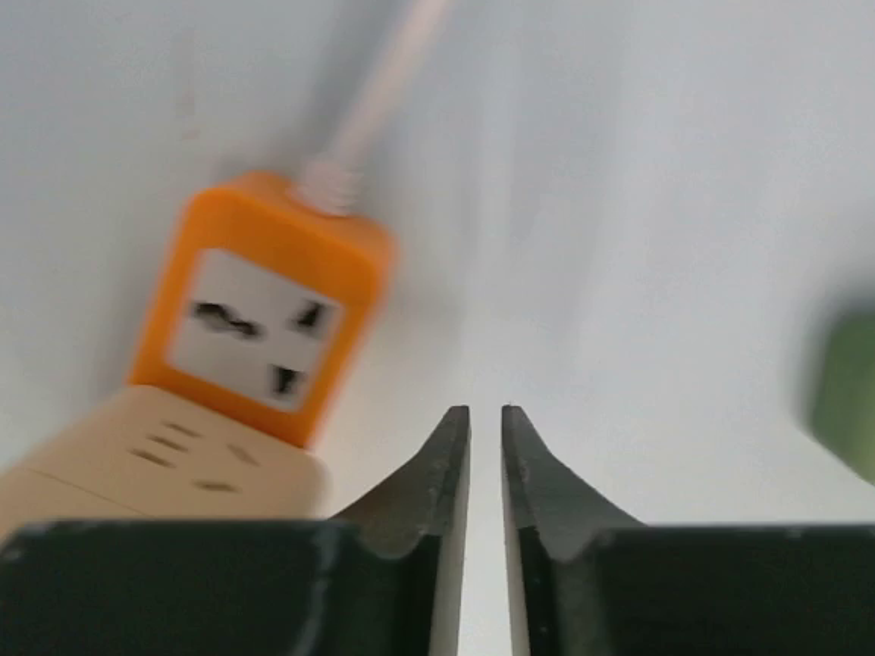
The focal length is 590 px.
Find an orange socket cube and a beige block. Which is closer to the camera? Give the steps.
Orange socket cube: pixel (258, 323), depth ≈ 14.3 cm
Beige block: pixel (152, 468), depth ≈ 12.1 cm
Comparison: 12.1 < 14.3
Closer: beige block
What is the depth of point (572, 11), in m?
0.148
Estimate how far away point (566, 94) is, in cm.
15.6
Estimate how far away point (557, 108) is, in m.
0.157
